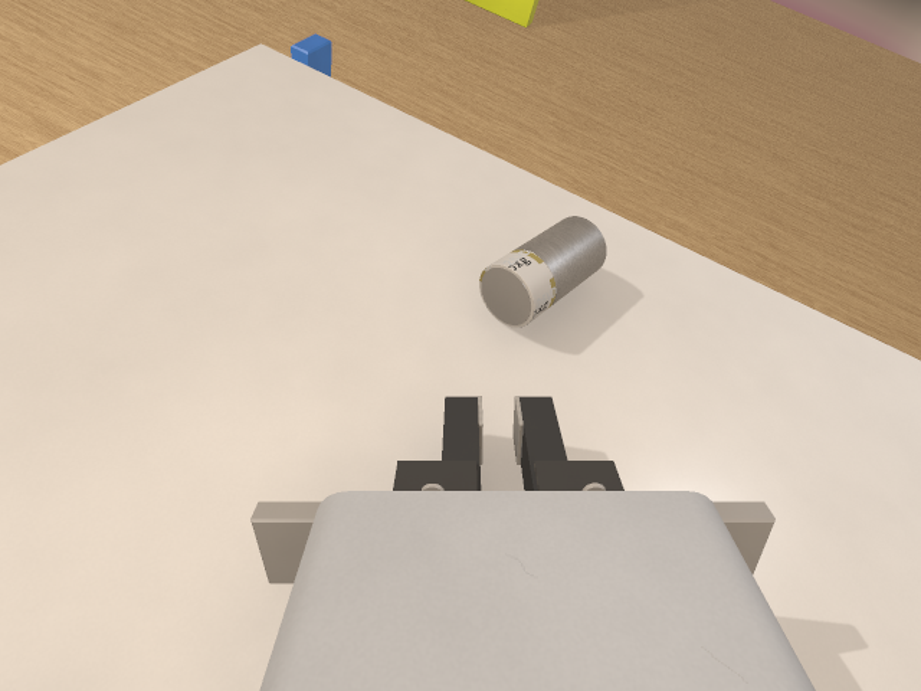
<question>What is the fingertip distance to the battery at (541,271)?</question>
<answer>The separation between the fingertips and the battery at (541,271) measures 5.7cm.</answer>
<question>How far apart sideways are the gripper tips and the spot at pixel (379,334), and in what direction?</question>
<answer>The lateral offset of the spot at pixel (379,334) from the gripper fingertips is 4.1cm to the left.</answer>
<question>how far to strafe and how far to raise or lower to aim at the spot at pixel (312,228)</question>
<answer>The gripper is lined up with the spot at pixel (312,228) once it moves 7.1cm to the left and 3.7cm up.</answer>
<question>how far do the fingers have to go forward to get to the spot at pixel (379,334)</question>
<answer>The forward distance from the fingertips along the approach axis to the spot at pixel (379,334) is 3.2cm.</answer>
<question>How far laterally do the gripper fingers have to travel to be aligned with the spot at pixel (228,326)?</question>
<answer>Taken left-right from the claw, the spot at pixel (228,326) is located 8.9cm to the left.</answer>
